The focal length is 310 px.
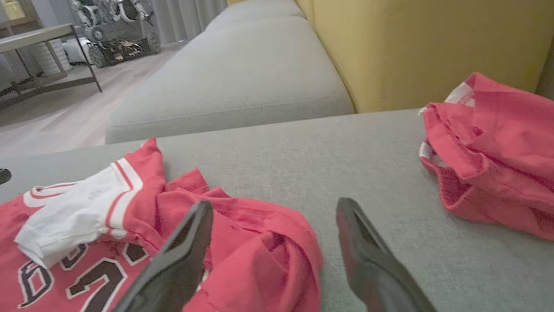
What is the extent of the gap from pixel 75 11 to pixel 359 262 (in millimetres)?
4324

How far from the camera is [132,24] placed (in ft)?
10.456

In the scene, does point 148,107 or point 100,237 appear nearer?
point 100,237

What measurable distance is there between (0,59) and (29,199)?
2850 millimetres

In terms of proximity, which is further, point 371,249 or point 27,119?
point 27,119

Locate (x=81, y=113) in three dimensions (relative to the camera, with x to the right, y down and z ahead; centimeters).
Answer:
(-121.3, -26.5, 189.0)

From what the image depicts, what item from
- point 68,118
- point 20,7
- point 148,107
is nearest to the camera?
point 148,107

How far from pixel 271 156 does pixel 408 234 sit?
17.5 centimetres

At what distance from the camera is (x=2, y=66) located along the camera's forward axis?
7.700 ft

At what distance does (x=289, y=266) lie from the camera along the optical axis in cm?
18.0

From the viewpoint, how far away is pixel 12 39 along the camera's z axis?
2007mm

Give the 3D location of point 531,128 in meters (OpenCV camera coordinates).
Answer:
(0.203, -0.022, 0.246)

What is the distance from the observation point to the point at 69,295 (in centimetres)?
20.4

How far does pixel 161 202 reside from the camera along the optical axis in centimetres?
25.3

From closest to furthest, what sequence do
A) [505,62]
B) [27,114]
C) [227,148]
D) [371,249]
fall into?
[371,249], [227,148], [505,62], [27,114]

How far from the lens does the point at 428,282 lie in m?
0.198

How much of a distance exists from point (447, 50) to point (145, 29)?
3417 mm

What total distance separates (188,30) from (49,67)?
1.496m

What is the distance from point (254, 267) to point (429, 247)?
0.137 metres

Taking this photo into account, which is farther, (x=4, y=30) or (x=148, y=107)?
(x=4, y=30)

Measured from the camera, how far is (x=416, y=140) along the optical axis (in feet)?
1.161

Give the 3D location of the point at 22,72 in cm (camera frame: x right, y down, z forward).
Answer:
(-213.5, -70.2, 253.5)

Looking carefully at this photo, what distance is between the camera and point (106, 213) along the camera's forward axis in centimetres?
22.5
